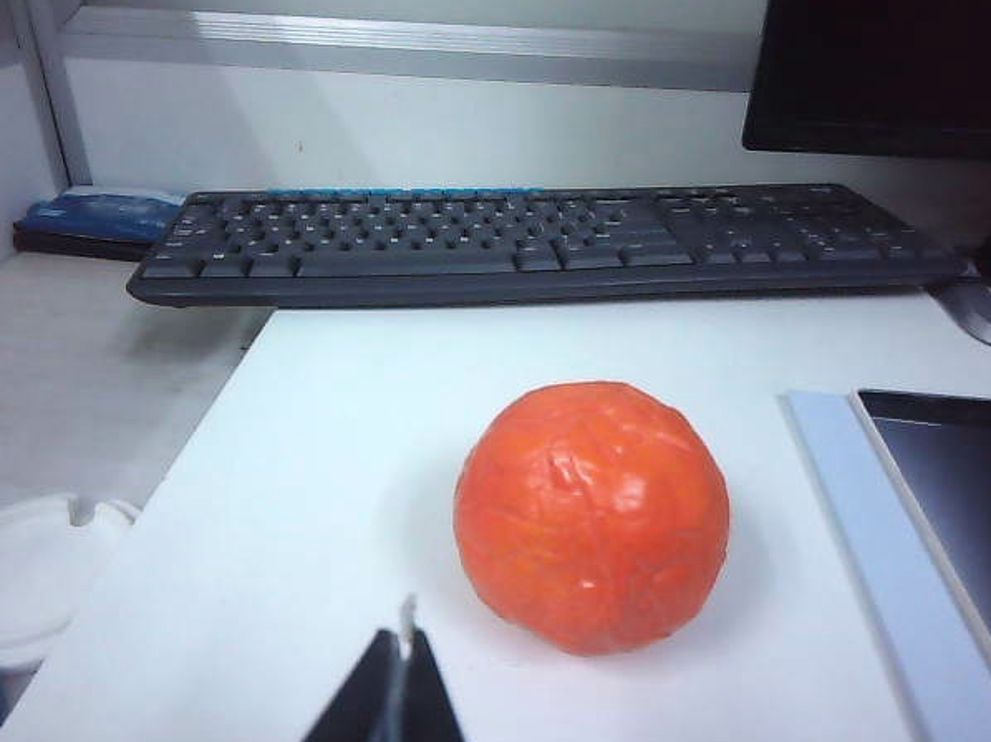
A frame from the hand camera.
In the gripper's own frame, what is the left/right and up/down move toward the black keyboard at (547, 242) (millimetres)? right 44, down 65
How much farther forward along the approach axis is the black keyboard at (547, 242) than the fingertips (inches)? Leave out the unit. 12.7
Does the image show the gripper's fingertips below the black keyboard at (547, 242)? yes
